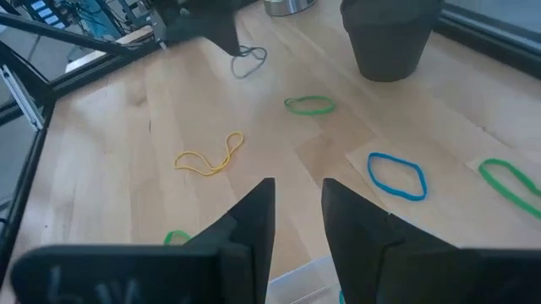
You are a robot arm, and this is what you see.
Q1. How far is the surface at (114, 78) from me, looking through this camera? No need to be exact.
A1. Around 65 cm

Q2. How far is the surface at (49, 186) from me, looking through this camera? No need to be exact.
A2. Around 46 cm

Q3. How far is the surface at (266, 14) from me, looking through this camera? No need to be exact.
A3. Around 63 cm

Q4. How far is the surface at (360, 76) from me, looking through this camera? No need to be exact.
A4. Around 41 cm

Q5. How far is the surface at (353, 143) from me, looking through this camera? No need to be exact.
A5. Around 34 cm

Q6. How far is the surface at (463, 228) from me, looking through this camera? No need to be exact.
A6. Around 25 cm

